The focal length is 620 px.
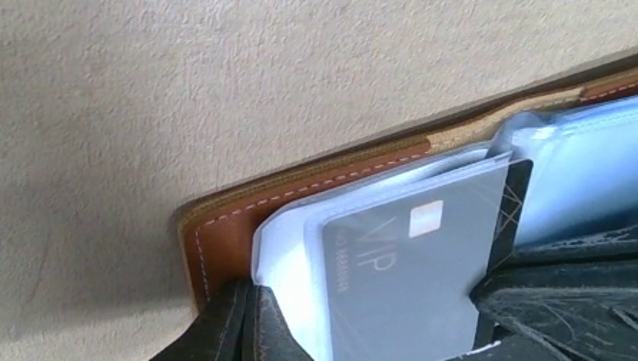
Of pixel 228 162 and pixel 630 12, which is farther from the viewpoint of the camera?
pixel 630 12

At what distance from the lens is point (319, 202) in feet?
0.432

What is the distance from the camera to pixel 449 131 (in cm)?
14.1

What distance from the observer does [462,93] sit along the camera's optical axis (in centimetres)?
14.0

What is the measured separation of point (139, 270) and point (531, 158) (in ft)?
0.317

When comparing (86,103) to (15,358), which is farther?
(15,358)

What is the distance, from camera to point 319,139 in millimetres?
128

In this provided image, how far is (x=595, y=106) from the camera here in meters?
0.155

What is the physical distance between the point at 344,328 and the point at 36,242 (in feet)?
0.289

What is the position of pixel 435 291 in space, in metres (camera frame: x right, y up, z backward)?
(0.032, -0.031, -0.174)

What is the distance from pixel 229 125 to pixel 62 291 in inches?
1.94

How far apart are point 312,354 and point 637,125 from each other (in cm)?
10.5

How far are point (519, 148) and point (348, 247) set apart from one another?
0.154 ft

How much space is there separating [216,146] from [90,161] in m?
0.023

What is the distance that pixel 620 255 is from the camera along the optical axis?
0.176 metres

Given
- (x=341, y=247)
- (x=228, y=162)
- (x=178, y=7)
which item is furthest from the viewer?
(x=341, y=247)

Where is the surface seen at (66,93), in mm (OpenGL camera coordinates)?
(-39, 13, -93)

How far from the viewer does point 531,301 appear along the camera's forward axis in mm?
175

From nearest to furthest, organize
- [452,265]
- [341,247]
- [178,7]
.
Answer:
[178,7] → [341,247] → [452,265]

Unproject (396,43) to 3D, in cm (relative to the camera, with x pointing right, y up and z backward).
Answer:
(1.5, 2.6, -11.9)

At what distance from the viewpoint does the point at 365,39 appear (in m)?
0.115

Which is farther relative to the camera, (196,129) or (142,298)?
(142,298)

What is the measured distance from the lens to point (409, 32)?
0.119 m
